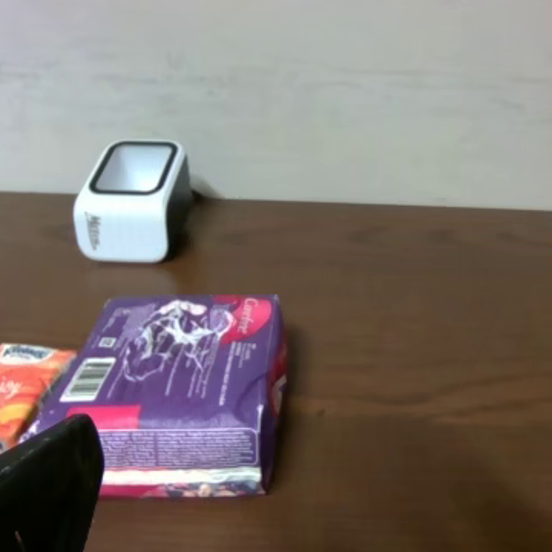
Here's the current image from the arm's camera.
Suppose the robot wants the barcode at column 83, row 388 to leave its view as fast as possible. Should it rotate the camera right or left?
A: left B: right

B

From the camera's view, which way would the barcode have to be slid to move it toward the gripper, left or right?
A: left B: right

B

